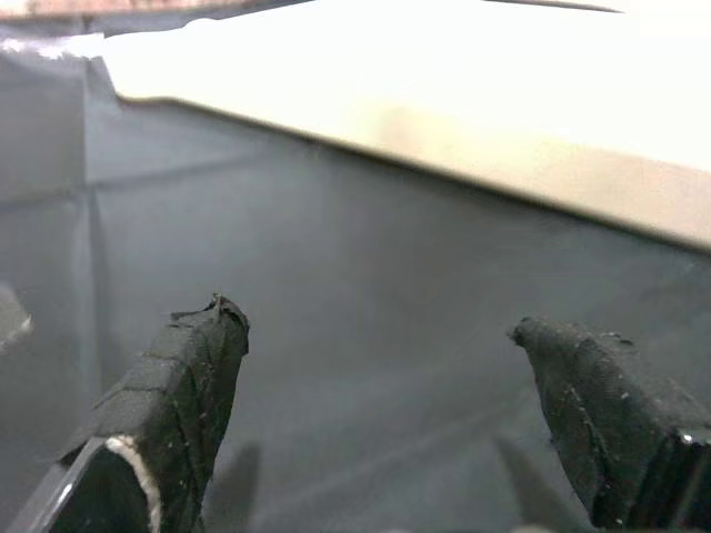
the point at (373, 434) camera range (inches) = 6.0
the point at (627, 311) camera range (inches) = 7.8
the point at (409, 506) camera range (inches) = 5.3
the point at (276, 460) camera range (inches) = 5.7
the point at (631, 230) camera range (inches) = 9.2
